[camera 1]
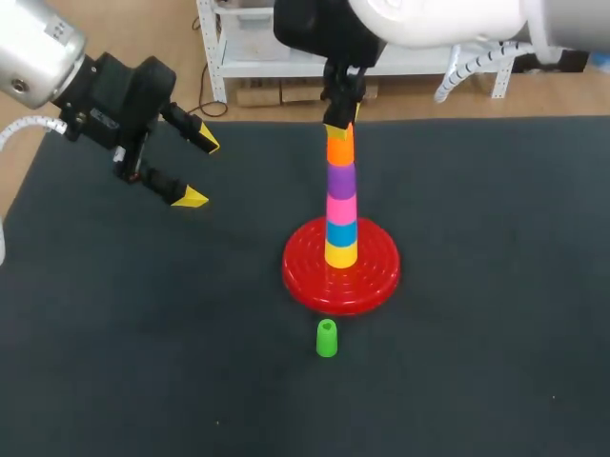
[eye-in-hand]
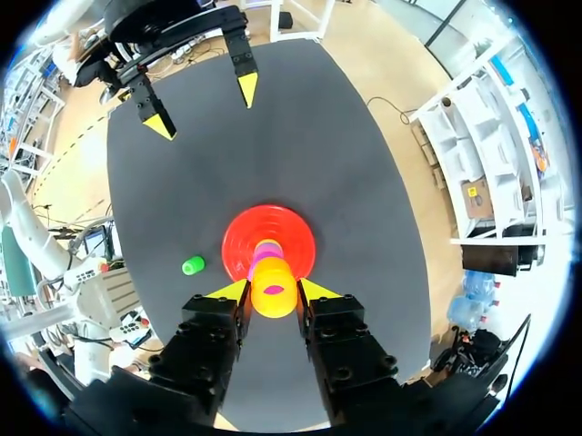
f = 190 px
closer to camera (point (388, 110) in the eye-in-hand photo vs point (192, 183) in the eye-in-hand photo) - point (192, 183) in the eye-in-hand photo
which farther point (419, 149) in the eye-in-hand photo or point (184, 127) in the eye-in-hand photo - point (419, 149) in the eye-in-hand photo
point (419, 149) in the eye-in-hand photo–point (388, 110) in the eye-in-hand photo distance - 38.4 cm
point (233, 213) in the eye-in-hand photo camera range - 35.4 cm
